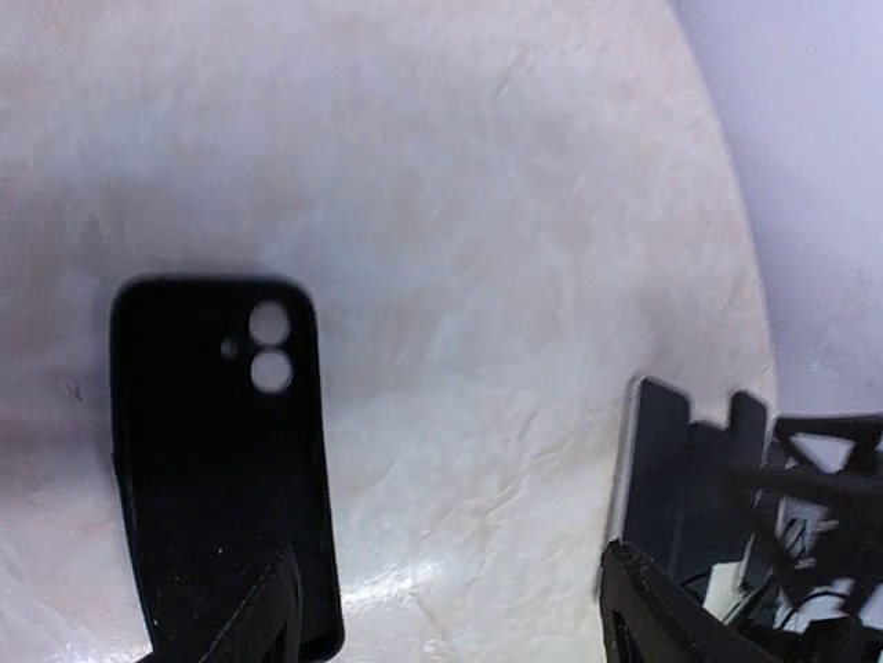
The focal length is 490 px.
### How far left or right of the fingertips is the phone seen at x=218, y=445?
82 millimetres to the left to line up with the phone seen at x=218, y=445.

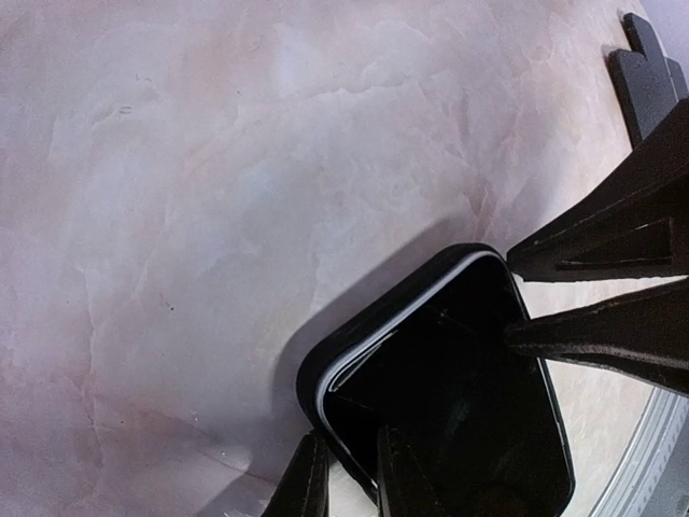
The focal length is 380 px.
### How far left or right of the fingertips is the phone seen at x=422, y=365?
17 millimetres to the right to line up with the phone seen at x=422, y=365.

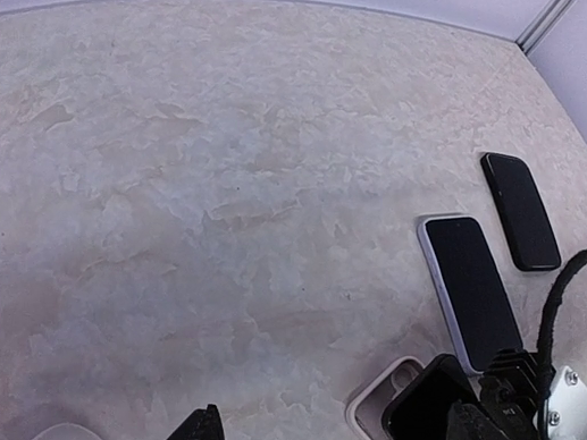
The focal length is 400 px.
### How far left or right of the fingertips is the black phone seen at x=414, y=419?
52 millimetres to the right to line up with the black phone seen at x=414, y=419.

